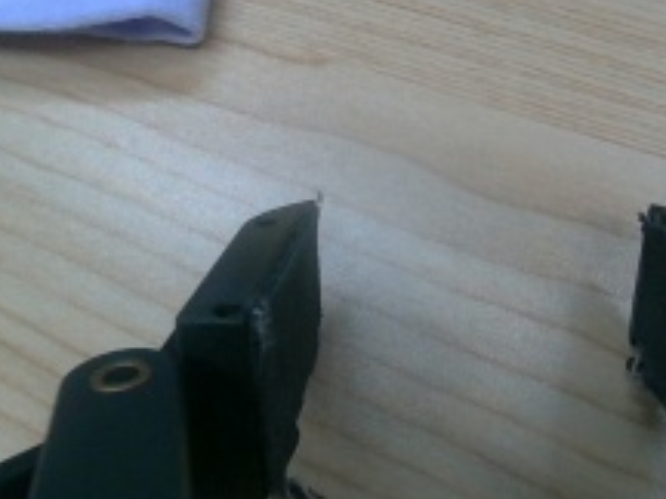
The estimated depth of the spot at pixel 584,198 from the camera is twelve centimetres.
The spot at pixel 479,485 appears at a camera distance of ten centimetres.
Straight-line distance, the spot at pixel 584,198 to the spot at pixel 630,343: three centimetres.
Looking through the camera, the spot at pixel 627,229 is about eleven centimetres away.
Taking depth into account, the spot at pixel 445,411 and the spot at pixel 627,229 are five centimetres apart.
